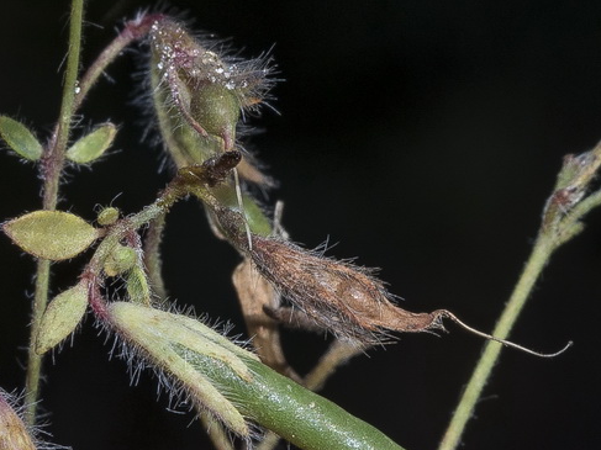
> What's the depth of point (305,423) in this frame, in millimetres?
72 mm
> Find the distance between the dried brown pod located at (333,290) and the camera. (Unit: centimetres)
7.3 cm
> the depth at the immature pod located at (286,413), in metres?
0.072 m
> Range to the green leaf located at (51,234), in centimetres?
7.2 cm
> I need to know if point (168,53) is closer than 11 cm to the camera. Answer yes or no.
yes
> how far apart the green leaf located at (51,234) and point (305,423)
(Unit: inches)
0.6 in
